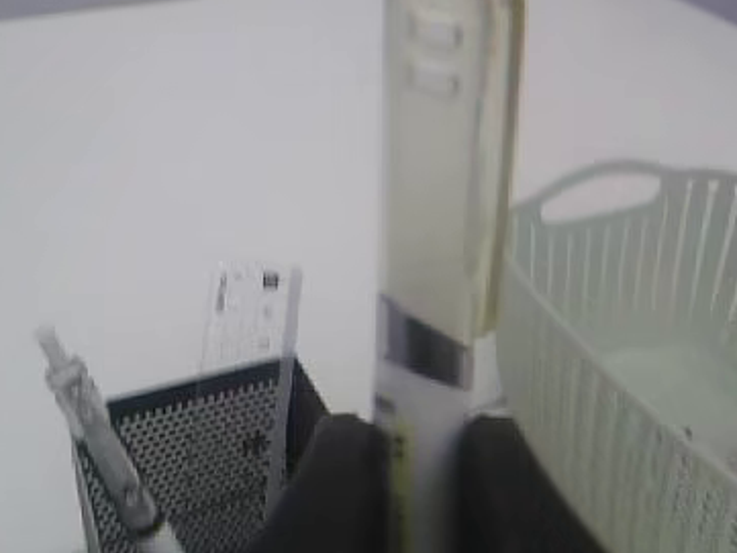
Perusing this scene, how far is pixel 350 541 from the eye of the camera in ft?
0.299

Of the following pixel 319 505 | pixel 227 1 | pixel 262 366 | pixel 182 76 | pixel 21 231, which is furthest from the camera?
pixel 227 1

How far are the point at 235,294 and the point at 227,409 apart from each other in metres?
0.035

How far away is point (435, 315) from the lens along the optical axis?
10.8cm

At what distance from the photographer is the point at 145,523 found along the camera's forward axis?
0.292 meters

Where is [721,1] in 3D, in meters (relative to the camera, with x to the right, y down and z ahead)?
(0.420, -0.328, 1.173)

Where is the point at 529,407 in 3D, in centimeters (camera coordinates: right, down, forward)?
(6.7, 5.4, 41.7)

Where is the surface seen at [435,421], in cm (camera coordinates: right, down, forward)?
(0.7, 1.6, 11.0)

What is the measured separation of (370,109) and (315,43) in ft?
0.443

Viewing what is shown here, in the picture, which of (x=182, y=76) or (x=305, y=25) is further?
(x=305, y=25)

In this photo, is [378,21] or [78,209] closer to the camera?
[78,209]

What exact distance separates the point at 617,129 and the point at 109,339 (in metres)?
0.401

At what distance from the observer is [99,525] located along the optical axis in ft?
0.964

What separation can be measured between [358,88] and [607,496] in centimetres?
46.3

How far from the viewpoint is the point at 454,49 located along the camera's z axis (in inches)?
3.95

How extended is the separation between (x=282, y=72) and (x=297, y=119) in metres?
0.089

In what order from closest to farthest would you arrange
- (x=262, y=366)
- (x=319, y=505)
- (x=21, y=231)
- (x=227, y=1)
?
(x=319, y=505) < (x=262, y=366) < (x=21, y=231) < (x=227, y=1)

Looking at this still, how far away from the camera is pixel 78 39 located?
0.821m

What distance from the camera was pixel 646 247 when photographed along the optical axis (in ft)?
1.589

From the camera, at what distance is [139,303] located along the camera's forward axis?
1.722 feet

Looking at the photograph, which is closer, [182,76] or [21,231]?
[21,231]

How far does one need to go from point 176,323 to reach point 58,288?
71 millimetres

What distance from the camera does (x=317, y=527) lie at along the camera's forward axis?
93mm
